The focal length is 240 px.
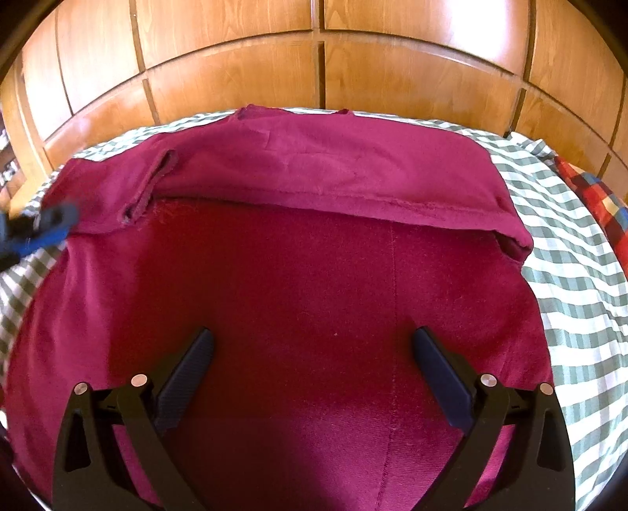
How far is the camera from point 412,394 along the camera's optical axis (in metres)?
0.091

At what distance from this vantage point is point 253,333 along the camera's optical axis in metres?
0.111

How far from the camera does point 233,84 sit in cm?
36.1

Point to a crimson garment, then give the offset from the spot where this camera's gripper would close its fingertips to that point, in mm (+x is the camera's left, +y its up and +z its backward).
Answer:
[314, 283], offset (1, 25, 3)

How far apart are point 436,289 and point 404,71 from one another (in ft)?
1.308

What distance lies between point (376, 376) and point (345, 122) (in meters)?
0.193

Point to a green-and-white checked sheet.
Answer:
(568,251)

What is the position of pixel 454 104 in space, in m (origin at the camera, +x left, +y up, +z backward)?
(-0.263, 0.292, -0.324)

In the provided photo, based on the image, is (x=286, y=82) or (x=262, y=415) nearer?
(x=262, y=415)

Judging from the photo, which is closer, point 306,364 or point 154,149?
point 306,364

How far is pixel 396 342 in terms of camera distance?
0.107 meters

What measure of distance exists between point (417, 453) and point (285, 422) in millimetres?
61

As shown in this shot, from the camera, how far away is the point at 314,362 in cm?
10.3

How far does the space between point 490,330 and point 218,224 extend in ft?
0.595

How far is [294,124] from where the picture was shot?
0.599 ft

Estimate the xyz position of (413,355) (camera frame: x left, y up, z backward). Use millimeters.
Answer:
(-48, -45, -103)

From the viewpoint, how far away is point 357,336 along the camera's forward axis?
0.110 m

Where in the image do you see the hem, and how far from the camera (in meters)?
[334, 206], 0.151 meters

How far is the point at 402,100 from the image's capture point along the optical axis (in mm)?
348

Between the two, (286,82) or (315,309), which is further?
(286,82)
